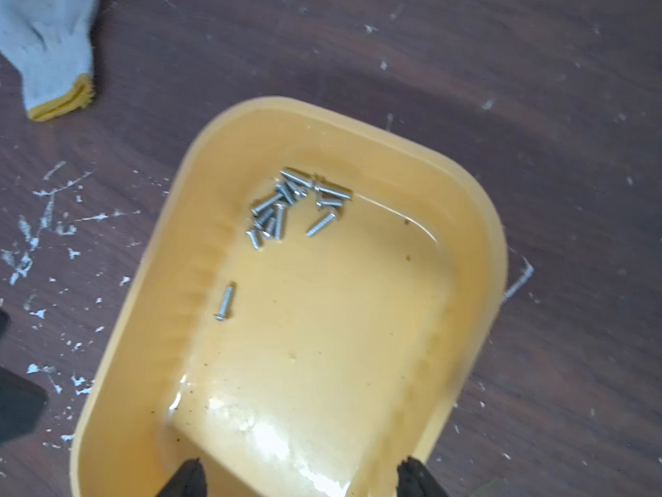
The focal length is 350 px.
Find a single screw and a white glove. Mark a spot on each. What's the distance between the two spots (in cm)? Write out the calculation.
Single screw: pixel (226, 301), depth ≈ 24.6 cm
White glove: pixel (47, 46), depth ≈ 28.8 cm
Offset across the image ≈ 24.6 cm
Depth offset = 28.8 - 24.6 = 4.2 cm
Total distance = √(offset across the image² + depth offset²) = √(24.6² + 4.2²) = 25.0 cm
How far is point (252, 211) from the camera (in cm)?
24.1
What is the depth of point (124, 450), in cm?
23.2
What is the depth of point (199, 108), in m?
0.260
